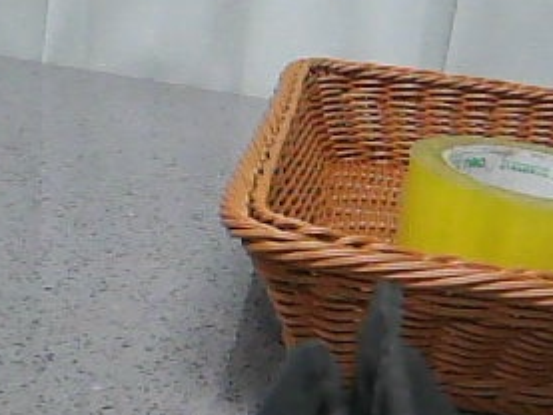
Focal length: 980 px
Query: What's the length of the vector from pixel (52, 394) to pixel (486, 52)?
Options: 103.9 centimetres | 37.4 centimetres | 52.5 centimetres | 73.9 centimetres
Result: 52.5 centimetres
Query: What's the length of the vector from pixel (100, 42) to pixel (292, 412)?
Options: 27.8 centimetres | 44.6 centimetres | 115.0 centimetres | 71.6 centimetres
Result: 71.6 centimetres
Query: What's the length of the vector from pixel (276, 270) to pixel (24, 182)?
Options: 25.0 centimetres | 15.9 centimetres
Result: 25.0 centimetres
Query: What's the depth of pixel (52, 394) in this frame?
Options: 32.6 centimetres | 15.8 centimetres | 67.4 centimetres | 139.5 centimetres
Result: 32.6 centimetres
Query: Of the two, pixel (486, 52) and pixel (292, 412), which is closest to the camera?
Options: pixel (486, 52) | pixel (292, 412)
Result: pixel (292, 412)
Query: Is pixel (414, 6) further away from the camera than pixel (276, 270)?
Options: No | Yes
Result: Yes
